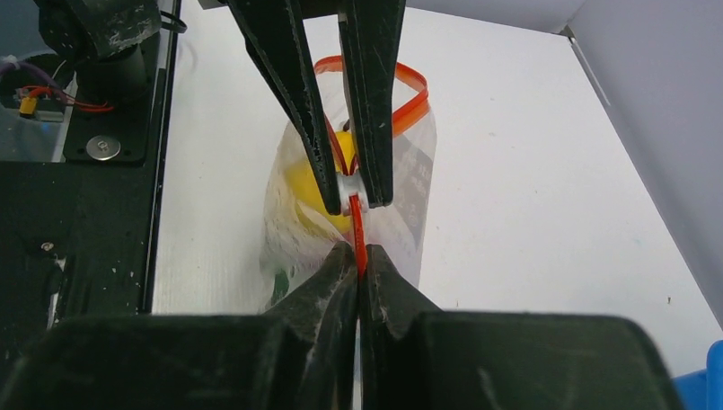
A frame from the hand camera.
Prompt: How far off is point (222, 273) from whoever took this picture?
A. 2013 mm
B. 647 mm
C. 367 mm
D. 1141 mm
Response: C

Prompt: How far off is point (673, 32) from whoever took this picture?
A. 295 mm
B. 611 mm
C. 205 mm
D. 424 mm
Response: B

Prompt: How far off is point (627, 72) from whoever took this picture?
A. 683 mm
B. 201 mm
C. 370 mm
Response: A

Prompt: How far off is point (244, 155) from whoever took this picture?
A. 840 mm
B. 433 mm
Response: B

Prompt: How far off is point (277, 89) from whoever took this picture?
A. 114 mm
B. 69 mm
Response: A

